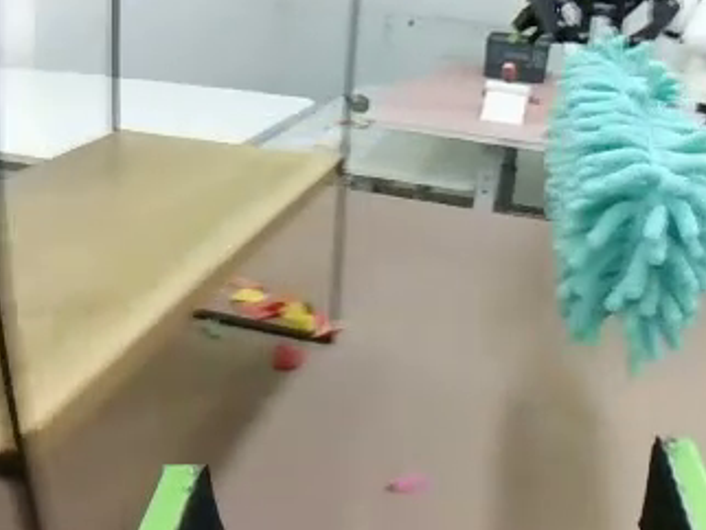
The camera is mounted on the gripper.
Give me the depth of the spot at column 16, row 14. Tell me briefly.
182.9 centimeters.
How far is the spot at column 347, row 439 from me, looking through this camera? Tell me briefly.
About 53.6 centimeters.
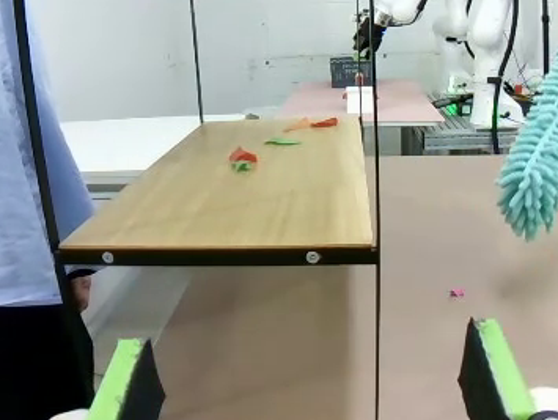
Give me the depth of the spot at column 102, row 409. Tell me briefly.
10.6 centimeters.
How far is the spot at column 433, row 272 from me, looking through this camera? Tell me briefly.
About 62.6 centimeters.
